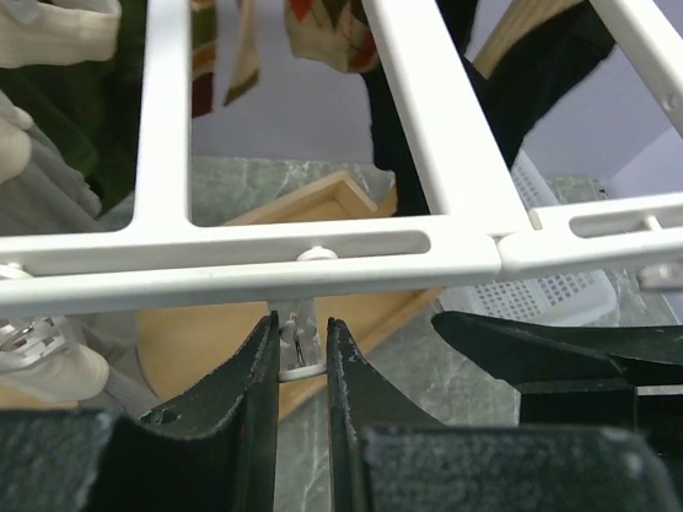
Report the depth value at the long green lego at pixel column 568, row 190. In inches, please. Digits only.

not in frame

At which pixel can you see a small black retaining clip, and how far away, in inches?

not found

